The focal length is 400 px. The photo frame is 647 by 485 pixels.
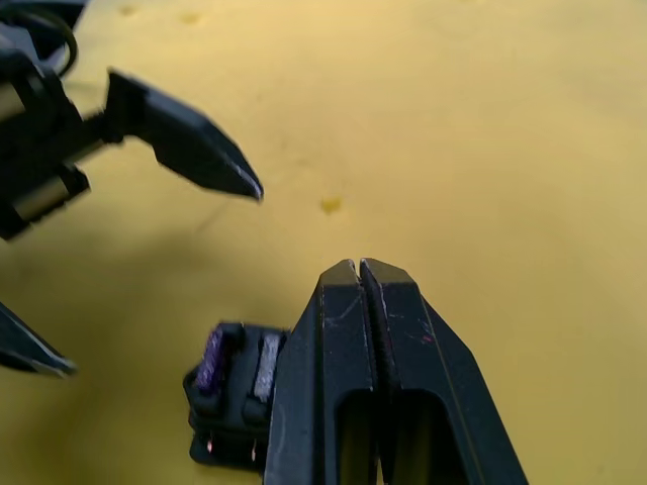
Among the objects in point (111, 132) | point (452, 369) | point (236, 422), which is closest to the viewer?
point (452, 369)

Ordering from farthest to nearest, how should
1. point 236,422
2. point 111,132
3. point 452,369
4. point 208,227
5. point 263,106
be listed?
1. point 263,106
2. point 208,227
3. point 111,132
4. point 236,422
5. point 452,369

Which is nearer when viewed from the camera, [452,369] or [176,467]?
[452,369]

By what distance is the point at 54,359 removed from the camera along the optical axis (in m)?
0.106

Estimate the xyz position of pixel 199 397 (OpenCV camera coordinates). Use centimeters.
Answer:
(-3.9, 4.8, 12.3)

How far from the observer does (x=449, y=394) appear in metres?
0.060

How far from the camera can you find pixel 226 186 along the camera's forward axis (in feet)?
0.488

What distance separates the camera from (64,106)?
14.2cm

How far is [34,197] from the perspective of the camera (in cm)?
15.0

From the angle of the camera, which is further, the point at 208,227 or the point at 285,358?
the point at 208,227

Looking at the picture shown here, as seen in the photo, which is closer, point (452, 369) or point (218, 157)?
point (452, 369)

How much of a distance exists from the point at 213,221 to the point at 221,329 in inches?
3.22

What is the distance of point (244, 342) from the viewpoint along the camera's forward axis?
13.6cm

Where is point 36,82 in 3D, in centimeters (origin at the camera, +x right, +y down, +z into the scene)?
(-9.6, -5.3, 13.2)

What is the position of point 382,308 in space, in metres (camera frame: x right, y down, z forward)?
(0.010, 0.012, 0.073)

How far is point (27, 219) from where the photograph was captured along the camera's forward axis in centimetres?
15.2

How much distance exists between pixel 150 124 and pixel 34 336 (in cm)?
8.3

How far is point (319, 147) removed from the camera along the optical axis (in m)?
0.237

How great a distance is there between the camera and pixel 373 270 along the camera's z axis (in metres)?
0.086

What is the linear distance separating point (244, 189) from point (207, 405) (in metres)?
0.073

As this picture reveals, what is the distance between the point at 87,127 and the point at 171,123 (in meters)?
0.037

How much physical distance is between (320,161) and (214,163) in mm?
95
